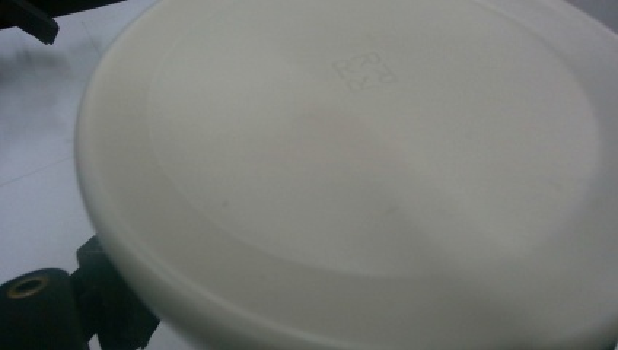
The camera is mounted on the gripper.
[request] Range to the spot at pixel (61, 181) in inches? Round it. Answer in JSON.
[reply] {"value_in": 9}
[request] Where along the depth axis is the spot at pixel (16, 110), counting from the camera in inches? Round it. Answer in JSON.
[reply] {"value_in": 11}
[request] How far into the scene is the spot at pixel (26, 161), counting from the camera in inches? Round it. Answer in JSON.
[reply] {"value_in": 9}
[request] the depth at the spot at pixel (53, 168) in inches? Round it. Answer in JSON.
[reply] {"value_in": 9}
[request] farther from camera: the spot at pixel (86, 54) than the spot at pixel (31, 245)? Answer in JSON.
[reply] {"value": true}
[request] what depth is the spot at pixel (60, 209) at
Measure in inches. Round it. Answer in JSON.
[reply] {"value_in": 8}
[request] Checking: how far is the spot at pixel (31, 245) from the spot at pixel (60, 209) in inches? Round it. Answer in JSON.
[reply] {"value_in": 1}
